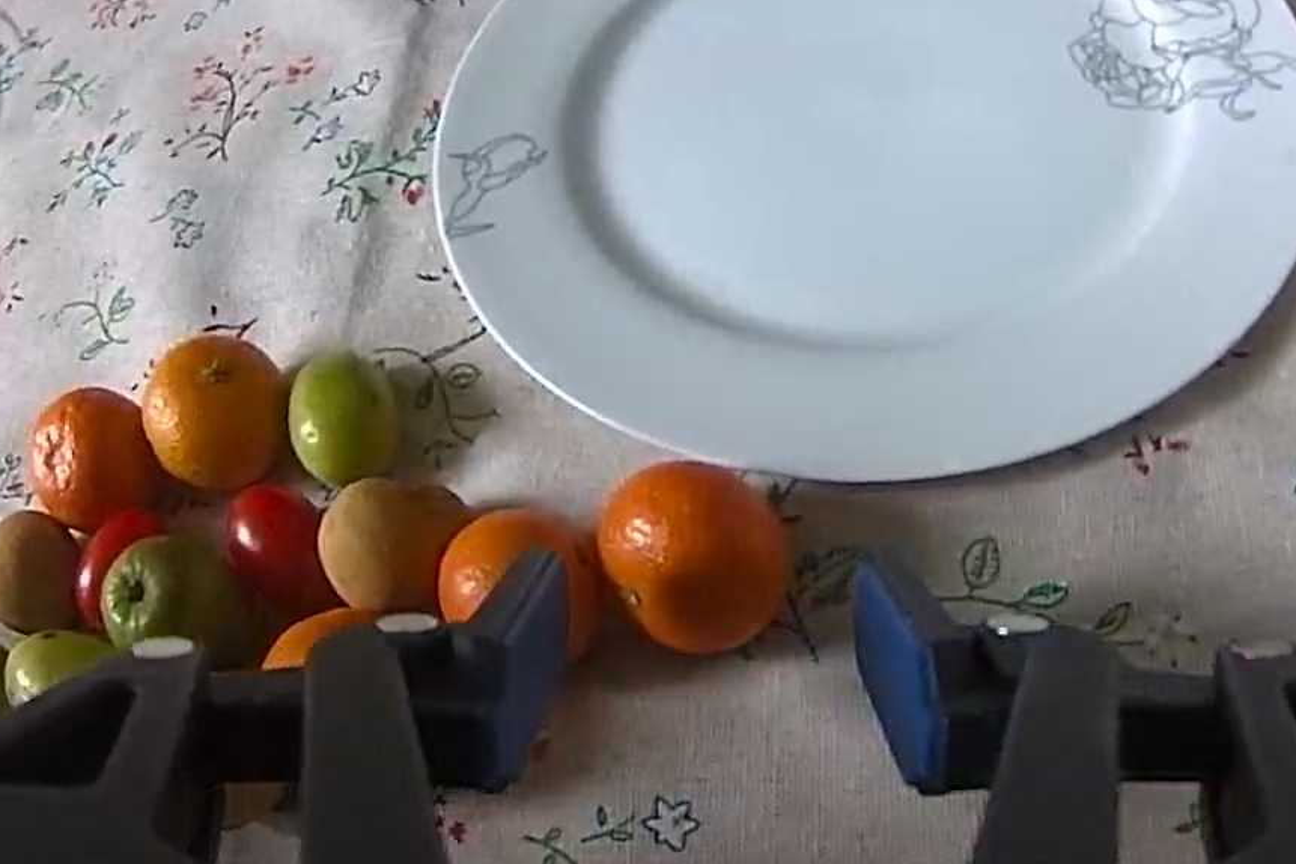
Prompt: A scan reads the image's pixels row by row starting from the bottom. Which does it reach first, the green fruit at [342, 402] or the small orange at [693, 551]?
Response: the small orange

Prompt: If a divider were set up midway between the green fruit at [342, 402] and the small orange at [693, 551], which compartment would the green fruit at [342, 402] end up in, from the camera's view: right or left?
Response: left

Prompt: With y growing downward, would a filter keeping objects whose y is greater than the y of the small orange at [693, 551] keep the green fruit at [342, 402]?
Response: no

